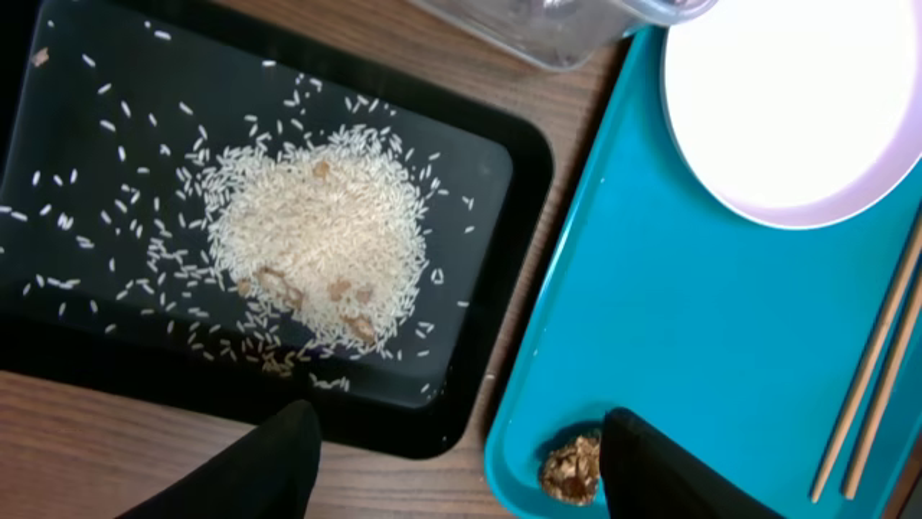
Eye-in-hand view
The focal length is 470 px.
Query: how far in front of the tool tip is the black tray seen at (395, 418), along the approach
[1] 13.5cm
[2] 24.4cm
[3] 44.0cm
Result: 1
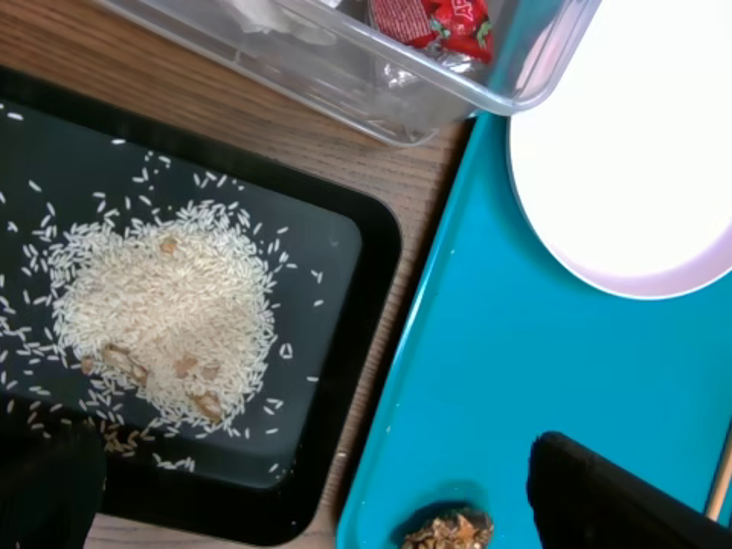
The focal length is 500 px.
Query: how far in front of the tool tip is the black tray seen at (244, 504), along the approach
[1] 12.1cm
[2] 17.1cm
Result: 1
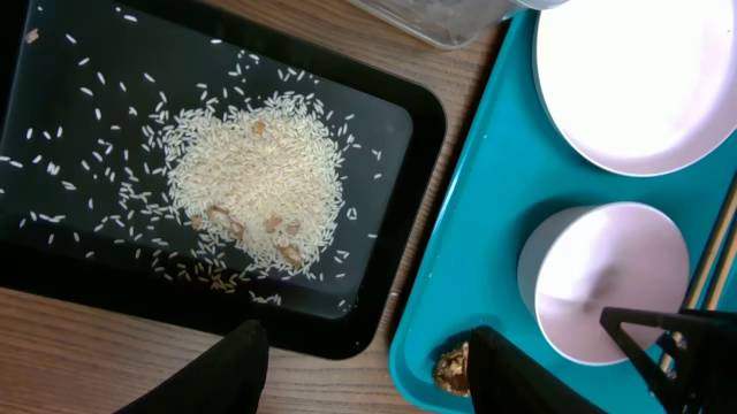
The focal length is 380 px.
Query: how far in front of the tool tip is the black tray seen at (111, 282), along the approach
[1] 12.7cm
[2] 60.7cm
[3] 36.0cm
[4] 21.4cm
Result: 1
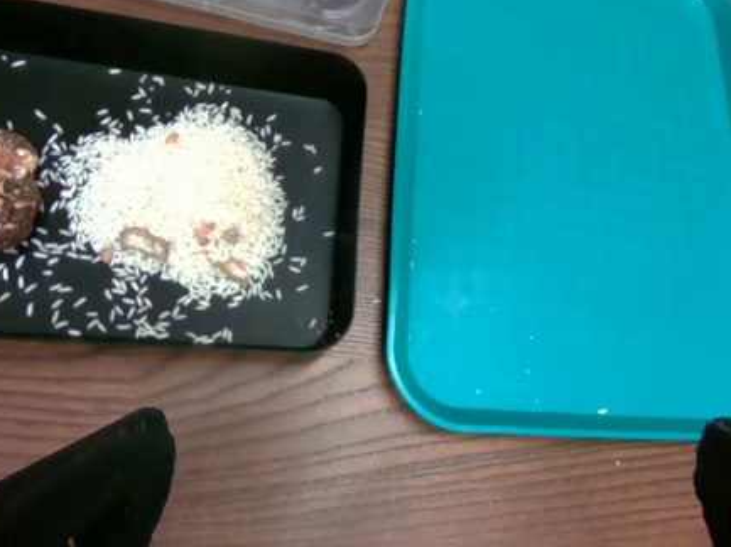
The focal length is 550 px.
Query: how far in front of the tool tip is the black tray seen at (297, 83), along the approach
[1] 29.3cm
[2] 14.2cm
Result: 1
